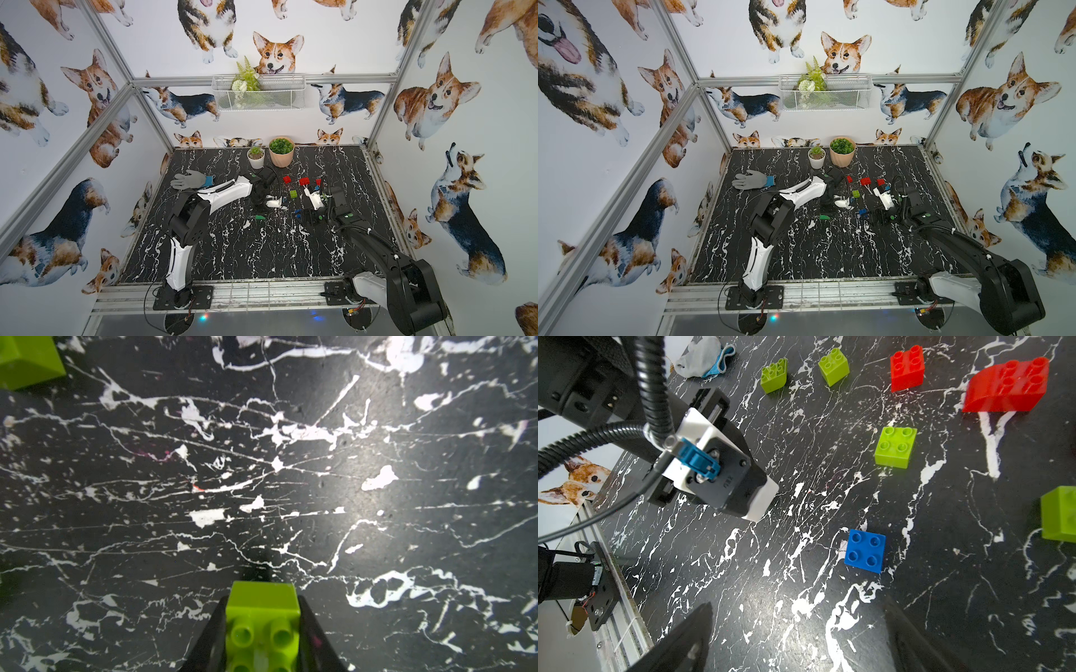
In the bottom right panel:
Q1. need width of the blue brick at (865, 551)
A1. 3.2 cm

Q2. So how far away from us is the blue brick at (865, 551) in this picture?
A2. 17.0 cm

